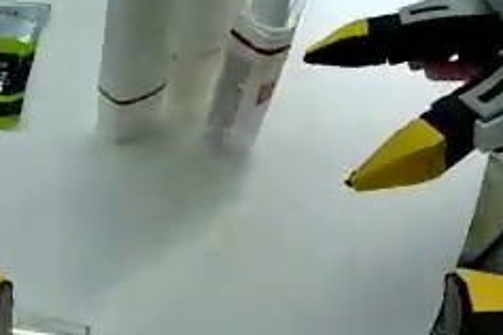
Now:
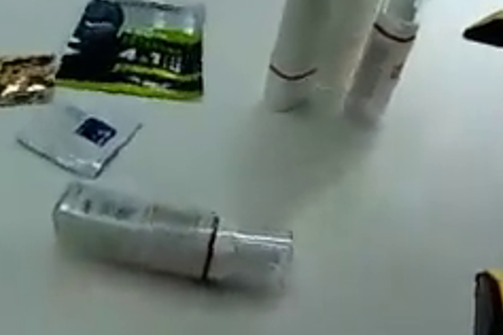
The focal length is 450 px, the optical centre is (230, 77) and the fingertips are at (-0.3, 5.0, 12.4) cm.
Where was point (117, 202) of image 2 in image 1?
out of view
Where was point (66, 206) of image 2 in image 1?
out of view
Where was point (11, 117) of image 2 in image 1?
out of view
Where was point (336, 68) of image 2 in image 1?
[188, 88]
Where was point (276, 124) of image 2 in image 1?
[112, 160]
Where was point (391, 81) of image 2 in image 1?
[258, 105]
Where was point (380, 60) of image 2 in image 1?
[242, 78]
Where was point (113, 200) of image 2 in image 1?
out of view
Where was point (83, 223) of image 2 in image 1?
out of view
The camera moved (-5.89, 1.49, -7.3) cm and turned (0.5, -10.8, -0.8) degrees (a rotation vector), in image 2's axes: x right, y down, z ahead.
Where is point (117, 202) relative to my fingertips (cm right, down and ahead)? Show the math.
In image 1: out of view, so can't triangulate
Estimated depth ≈ 22.0 cm
Right of the camera ≈ -5.8 cm
Down from the camera ≈ 6.4 cm
From the fingertips = (right, down, depth) − fingertips = (-5.8, 6.4, 22.0) − (-0.3, 5.0, 12.4) = (-5.5, 1.4, 9.6) cm
If I closed now, would that point be between the fingertips? no
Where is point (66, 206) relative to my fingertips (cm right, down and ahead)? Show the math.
In image 1: out of view, so can't triangulate
Estimated depth ≈ 21.1 cm
Right of the camera ≈ -8.3 cm
Down from the camera ≈ 6.6 cm
From the fingertips = (right, down, depth) − fingertips = (-8.3, 6.6, 21.1) − (-0.3, 5.0, 12.4) = (-8.0, 1.6, 8.7) cm
If I closed now, would that point be between the fingertips? no
